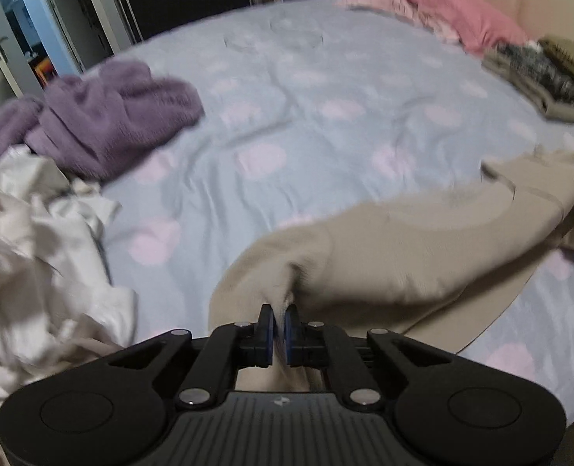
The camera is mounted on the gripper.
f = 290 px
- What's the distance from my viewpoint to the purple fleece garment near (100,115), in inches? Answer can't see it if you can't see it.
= 14.7
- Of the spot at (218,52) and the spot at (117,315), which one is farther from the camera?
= spot at (218,52)
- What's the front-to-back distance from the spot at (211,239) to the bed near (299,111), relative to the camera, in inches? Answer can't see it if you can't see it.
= 5.3
